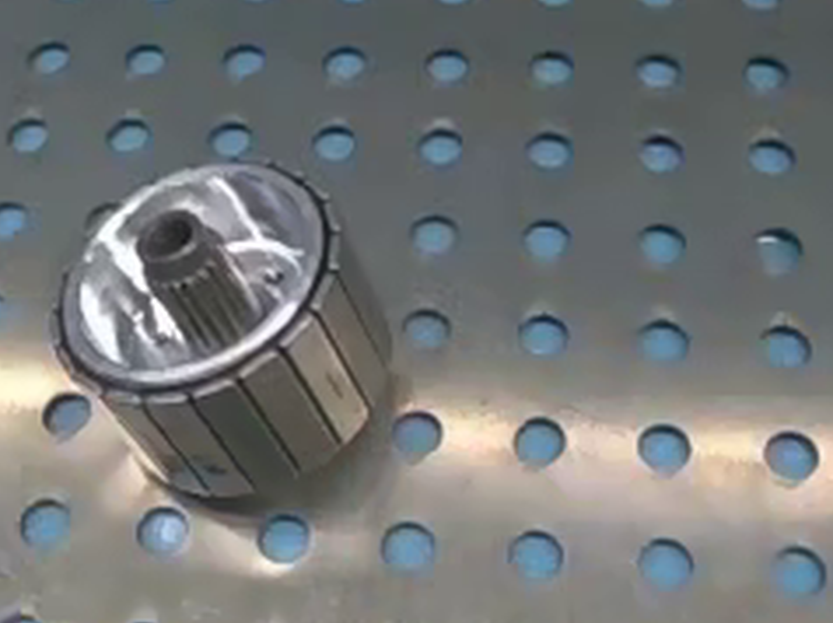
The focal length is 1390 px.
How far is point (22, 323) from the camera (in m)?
0.20
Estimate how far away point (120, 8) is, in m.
0.24
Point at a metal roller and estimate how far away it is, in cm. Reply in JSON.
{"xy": [218, 320], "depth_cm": 16.9}
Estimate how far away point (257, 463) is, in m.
0.18
